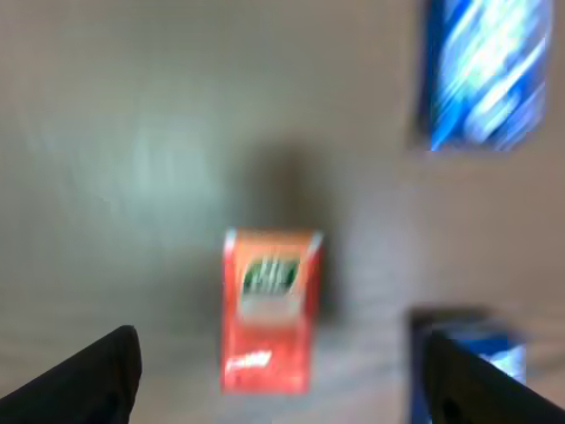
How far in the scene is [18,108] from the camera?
14.2 cm

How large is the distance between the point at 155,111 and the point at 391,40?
97mm

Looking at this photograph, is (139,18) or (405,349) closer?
(139,18)

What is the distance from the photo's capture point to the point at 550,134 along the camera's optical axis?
0.528 ft

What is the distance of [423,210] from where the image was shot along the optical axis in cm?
15.9

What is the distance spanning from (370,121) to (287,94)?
0.035m

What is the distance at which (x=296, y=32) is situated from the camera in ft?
0.486

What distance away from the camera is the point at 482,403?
0.218 feet

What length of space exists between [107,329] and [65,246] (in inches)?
1.48

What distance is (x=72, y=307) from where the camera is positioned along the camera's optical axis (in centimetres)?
15.1

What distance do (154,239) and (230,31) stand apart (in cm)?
8.7

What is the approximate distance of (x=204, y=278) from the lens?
0.154 m

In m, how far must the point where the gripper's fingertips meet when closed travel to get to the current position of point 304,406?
0.083

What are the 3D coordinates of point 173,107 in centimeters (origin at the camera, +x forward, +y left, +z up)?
(14.7, 4.2, 4.0)

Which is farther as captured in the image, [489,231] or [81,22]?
[489,231]

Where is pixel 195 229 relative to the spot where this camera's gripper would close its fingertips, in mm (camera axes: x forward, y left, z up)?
(56, 33, 29)

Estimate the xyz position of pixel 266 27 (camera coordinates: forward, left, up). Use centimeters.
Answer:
(14.7, 0.6, 7.1)

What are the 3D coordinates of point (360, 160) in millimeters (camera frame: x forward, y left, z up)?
(155, -32, 21)

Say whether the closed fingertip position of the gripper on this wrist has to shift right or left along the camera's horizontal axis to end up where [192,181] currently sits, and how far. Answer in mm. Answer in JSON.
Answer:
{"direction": "left", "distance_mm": 34}

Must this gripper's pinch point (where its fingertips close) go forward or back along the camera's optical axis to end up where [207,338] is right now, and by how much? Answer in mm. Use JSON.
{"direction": "forward", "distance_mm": 60}

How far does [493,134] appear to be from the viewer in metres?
0.137

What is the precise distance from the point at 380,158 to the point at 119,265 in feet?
0.374

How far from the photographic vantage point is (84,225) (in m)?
0.149

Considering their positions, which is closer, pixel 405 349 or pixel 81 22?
pixel 81 22

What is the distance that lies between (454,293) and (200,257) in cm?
10.8
